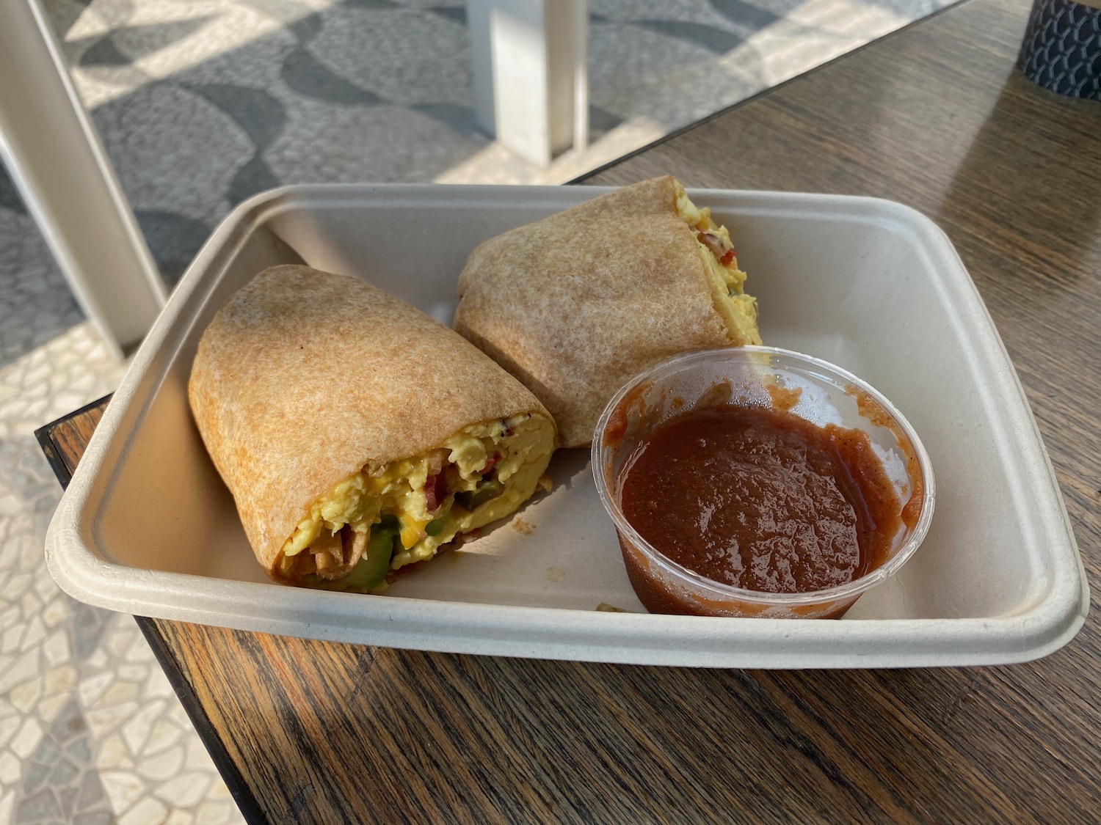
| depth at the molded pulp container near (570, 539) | 28 cm. |
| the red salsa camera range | 26 cm. |
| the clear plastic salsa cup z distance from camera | 28 cm. |
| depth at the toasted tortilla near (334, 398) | 25 cm. |
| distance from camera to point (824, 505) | 26 cm. |
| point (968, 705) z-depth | 23 cm. |
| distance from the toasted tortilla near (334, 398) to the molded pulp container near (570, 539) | 7 cm. |
